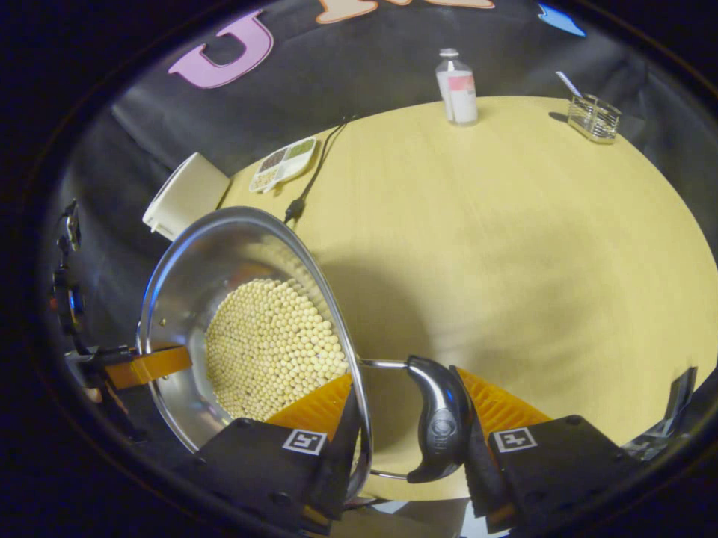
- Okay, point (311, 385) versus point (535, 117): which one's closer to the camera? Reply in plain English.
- Of point (535, 117) and point (311, 385), the one nearer the lens is point (311, 385).
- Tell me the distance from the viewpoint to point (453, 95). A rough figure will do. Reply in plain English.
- From the lens, point (453, 95) is about 0.29 m away.
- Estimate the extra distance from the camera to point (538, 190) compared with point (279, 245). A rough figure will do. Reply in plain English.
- The additional distance from the camera to point (538, 190), beyond point (279, 245), is 0.09 m.
